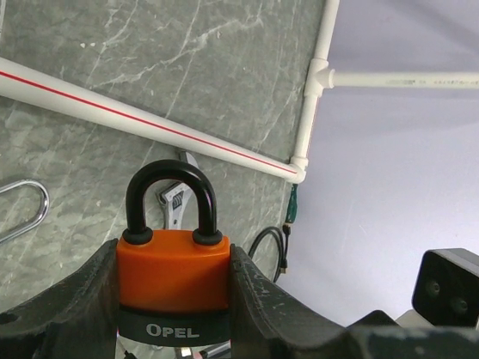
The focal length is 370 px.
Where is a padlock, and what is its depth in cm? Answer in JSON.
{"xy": [171, 261], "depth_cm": 12.8}
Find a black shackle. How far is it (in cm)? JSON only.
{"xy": [163, 169], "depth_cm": 12.2}
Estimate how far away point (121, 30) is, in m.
0.35
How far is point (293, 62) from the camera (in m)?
0.65
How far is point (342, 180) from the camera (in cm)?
75.0
